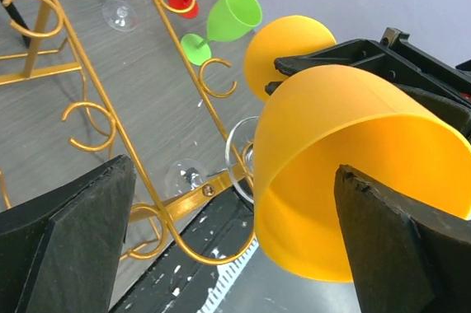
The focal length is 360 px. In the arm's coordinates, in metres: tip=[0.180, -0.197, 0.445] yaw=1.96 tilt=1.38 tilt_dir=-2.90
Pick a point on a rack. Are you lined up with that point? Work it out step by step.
Rack: at (168, 211)
Going straight down, the gripper lands at: (235, 165)
Error right in the image ~ 0.022 m, after correcting for the viewing angle (in raw pixels, the point is left of the landing spot)
Error up in the image ~ 0.003 m
Image right, in the arm's axes = (cos(yaw), sin(yaw)) = (cos(1.96), sin(1.96)) = (-0.379, 0.925)
Image up, in the arm's axes = (-sin(yaw), cos(yaw)) = (-0.925, -0.379)
Move = error right * image right + error up * image up = 0.022 * (-0.379, 0.925) + 0.003 * (-0.925, -0.379) = (-0.011, 0.019) m
Goal = tip + move = (0.180, -0.197) + (-0.011, 0.019) = (0.169, -0.178) m
Length of the move = sqrt((-0.011)**2 + 0.019**2) = 0.022 m
Lined up (within 0.02 m)? 0.022 >= 0.02, so no
